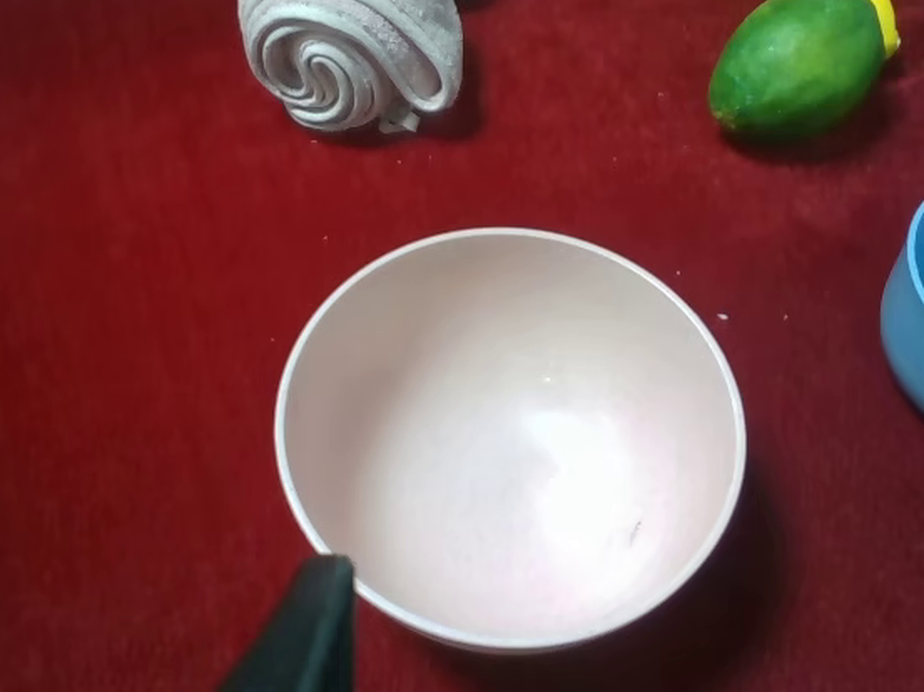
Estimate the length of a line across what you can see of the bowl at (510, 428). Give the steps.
True size ~ 14.4 cm
Opposite edges: (351, 277), (669, 595)
Size in the image = sqrt((669 - 351)**2 + (595 - 277)**2) = 450 px
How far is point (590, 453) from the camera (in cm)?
36.2
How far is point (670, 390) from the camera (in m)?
0.339
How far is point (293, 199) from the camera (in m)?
0.448
